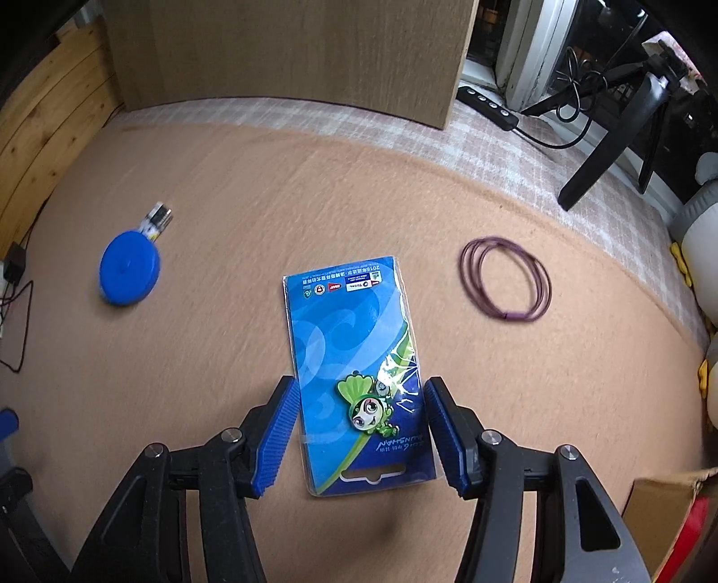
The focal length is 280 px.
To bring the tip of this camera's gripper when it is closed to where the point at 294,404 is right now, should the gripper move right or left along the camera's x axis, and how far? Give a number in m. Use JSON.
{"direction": "left", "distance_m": 0.029}

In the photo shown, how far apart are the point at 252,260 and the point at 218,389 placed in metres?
0.073

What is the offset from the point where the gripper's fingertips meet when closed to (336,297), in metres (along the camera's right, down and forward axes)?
(-0.012, -0.043, 0.002)

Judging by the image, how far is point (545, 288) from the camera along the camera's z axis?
5.37 inches

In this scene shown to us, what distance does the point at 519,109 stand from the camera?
0.194 m

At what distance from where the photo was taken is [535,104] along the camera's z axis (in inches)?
7.05

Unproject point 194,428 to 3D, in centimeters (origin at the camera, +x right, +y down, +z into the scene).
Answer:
(-8.8, 6.2, 11.8)

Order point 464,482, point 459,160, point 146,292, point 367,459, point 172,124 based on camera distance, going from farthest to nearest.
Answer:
point 172,124 → point 459,160 → point 146,292 → point 367,459 → point 464,482

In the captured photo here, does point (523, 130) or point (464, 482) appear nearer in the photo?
point (464, 482)

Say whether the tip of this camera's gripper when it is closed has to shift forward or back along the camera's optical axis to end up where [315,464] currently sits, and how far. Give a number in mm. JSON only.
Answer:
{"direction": "back", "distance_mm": 20}

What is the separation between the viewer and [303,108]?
0.197 m

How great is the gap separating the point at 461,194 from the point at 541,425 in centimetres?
14.4

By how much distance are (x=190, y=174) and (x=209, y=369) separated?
162mm

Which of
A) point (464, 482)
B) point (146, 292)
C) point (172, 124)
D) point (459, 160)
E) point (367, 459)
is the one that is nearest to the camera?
point (464, 482)

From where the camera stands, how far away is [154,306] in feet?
0.460

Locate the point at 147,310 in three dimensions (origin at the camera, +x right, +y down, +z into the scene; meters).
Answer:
(-0.136, -0.001, 0.139)

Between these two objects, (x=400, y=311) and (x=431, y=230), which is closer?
(x=400, y=311)

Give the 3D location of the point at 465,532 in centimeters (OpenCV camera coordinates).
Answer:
(5.3, 11.1, 9.9)

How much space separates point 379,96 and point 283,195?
12.2 cm

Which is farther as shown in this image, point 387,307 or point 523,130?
point 523,130

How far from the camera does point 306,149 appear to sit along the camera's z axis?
0.567 ft

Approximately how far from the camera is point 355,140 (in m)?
0.178

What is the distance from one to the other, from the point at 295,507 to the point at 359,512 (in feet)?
0.101

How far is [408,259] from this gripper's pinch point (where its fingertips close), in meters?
0.070

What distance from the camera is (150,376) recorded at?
12.7 centimetres

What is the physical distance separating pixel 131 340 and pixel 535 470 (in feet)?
0.707

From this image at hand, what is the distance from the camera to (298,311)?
0.132m
